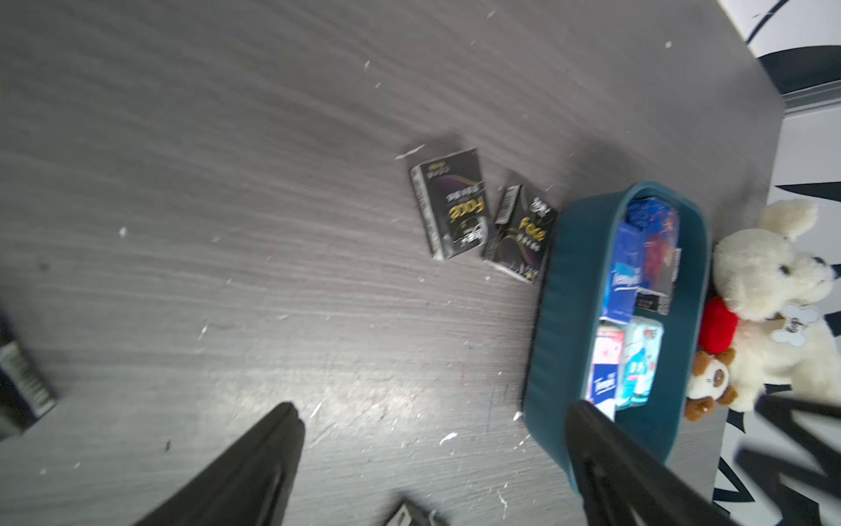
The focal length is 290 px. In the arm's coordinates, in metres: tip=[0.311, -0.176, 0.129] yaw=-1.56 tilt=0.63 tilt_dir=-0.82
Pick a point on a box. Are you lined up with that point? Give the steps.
Box: at (569, 318)
Where the gripper would land, going straight down: (345, 326)
Error right in the picture ~ 0.164 m
Error up in the picture ~ -0.007 m, ignoring height (the point only appears above the landing spot because of the viewpoint)
Picture right, in the arm's axes = (cos(yaw), sin(yaw)) = (cos(-1.56), sin(-1.56)) = (0.011, -1.000)
Picture up, in the arm's axes = (-sin(yaw), cos(yaw)) = (1.000, 0.011)
Move = error right * picture right + error up * picture up = 0.164 * (0.011, -1.000) + (-0.007) * (1.000, 0.011) = (-0.005, -0.164) m
New position = tip + move = (0.311, -0.176) + (-0.005, -0.164) = (0.306, -0.340) m
Distance to move = sqrt((-0.005)**2 + (-0.164)**2) = 0.164 m
Lined up (within 0.02 m)? 0.164 >= 0.02, so no
